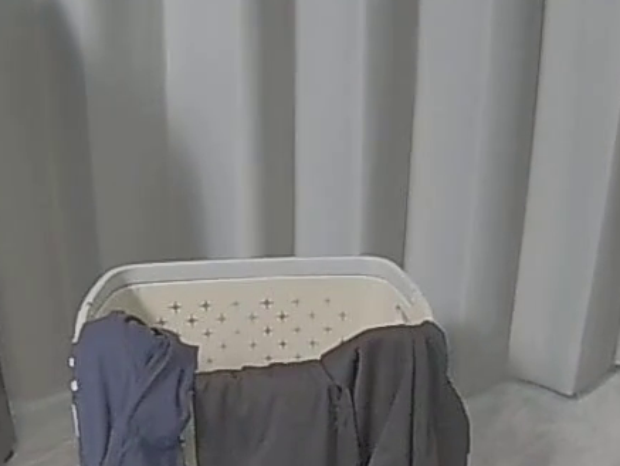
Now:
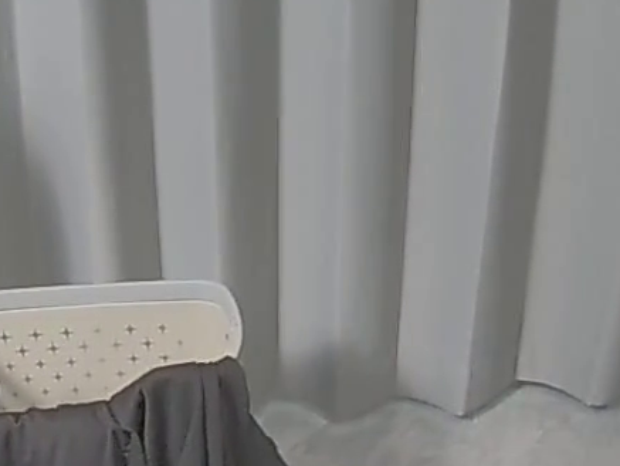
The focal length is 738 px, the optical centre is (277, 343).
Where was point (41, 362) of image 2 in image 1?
[209, 332]
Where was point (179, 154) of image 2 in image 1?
[322, 141]
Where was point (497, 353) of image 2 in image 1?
[602, 337]
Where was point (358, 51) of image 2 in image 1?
[495, 51]
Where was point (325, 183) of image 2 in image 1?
[457, 173]
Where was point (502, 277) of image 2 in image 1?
[611, 265]
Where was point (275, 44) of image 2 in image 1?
[414, 42]
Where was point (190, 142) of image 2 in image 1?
[335, 131]
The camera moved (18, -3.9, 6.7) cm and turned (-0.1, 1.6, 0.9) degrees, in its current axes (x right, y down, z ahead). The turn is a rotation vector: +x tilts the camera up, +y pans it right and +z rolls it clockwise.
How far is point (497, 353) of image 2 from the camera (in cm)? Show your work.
Same point in image 1: (602, 337)
Lens distortion: too large to triangulate
Estimated depth ≈ 124.1 cm
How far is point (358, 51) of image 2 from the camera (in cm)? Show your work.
Same point in image 1: (495, 51)
Lens distortion: too large to triangulate
Estimated depth ≈ 99.0 cm
